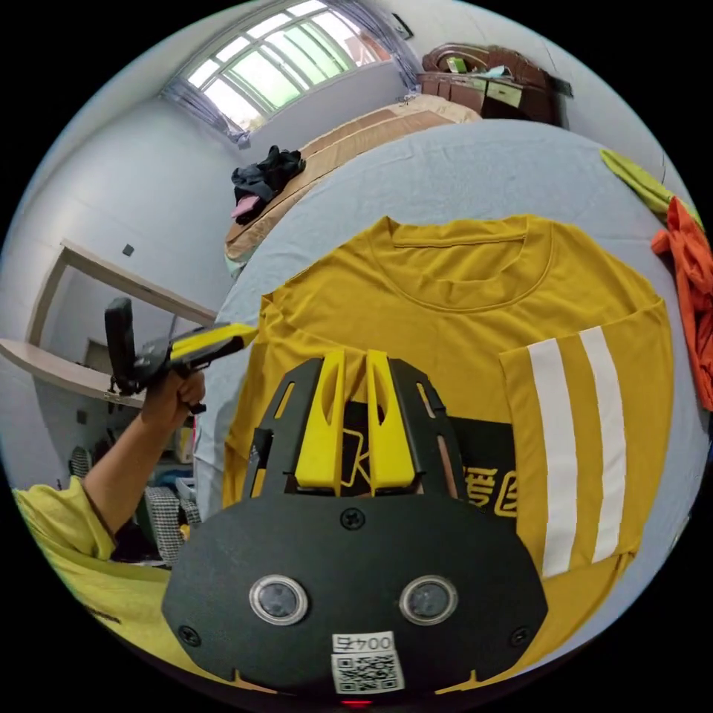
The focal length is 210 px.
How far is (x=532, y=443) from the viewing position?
141 mm

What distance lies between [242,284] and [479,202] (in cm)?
56.4

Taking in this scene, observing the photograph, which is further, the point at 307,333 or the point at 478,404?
the point at 307,333

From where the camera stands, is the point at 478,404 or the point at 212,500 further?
the point at 212,500

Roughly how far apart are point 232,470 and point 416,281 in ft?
1.463

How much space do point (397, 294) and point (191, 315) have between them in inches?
109.15

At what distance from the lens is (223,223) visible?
207.8 cm

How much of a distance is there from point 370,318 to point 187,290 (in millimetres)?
2770

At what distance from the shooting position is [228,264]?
1.837 metres

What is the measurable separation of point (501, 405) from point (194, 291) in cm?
295.4

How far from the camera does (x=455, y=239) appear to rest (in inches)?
8.90

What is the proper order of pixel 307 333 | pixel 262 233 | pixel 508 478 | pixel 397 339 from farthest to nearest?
pixel 262 233, pixel 307 333, pixel 397 339, pixel 508 478

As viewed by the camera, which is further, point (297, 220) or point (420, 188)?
point (297, 220)

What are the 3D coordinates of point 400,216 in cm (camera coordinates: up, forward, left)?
(23.8, 28.8, -7.2)

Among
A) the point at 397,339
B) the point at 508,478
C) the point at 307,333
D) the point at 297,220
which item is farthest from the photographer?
the point at 297,220

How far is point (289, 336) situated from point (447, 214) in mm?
316

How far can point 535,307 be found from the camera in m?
0.165

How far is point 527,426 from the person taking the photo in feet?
0.487

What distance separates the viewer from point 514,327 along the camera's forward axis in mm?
174

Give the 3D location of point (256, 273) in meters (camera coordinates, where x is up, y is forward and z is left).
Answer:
(0.224, 0.464, 0.256)

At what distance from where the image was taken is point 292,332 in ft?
1.073

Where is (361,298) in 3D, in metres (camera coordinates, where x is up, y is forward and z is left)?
(0.086, 0.277, -0.006)

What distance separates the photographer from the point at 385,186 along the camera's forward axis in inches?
12.96
